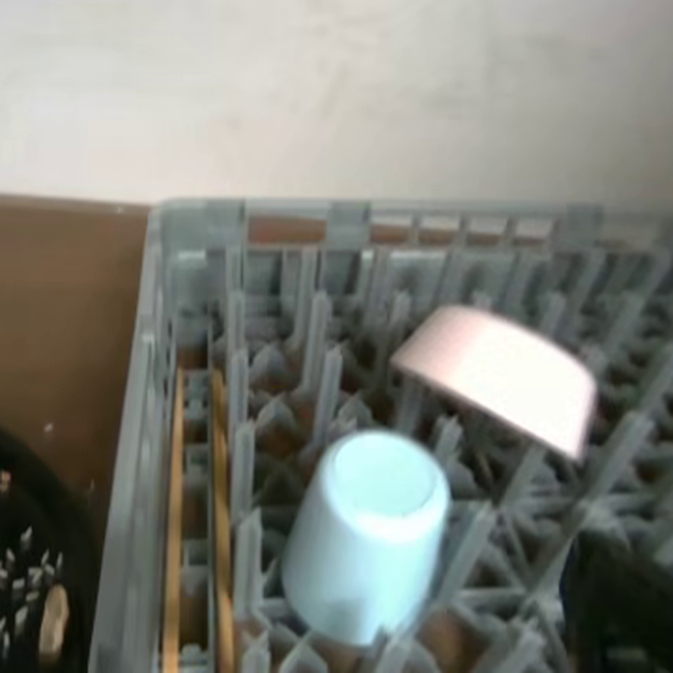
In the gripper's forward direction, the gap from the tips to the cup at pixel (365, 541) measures 0.12 meters.
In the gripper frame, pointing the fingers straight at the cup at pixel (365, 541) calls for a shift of 0.04 meters to the right and 0.11 meters down.
